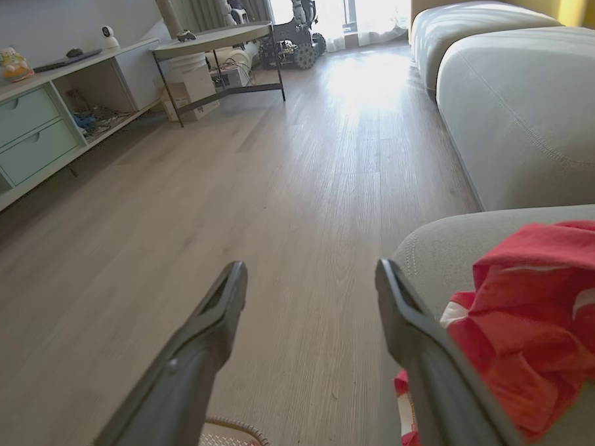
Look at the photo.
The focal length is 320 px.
Range to the surface at [130, 341]?
Answer: 0.810 m
What's the z-distance of the floor @ [363, 81] from the camera?
Answer: 2.120 m
Is the surface at [197, 14] nearer the camera than the surface at [50, 265] is?
Answer: No
Now determine: the surface at [88, 234] or the surface at [188, 302], which is farther from the camera?
Answer: The surface at [88, 234]
How far is the surface at [384, 180] from where the picture was taken?
Answer: 1.145 m
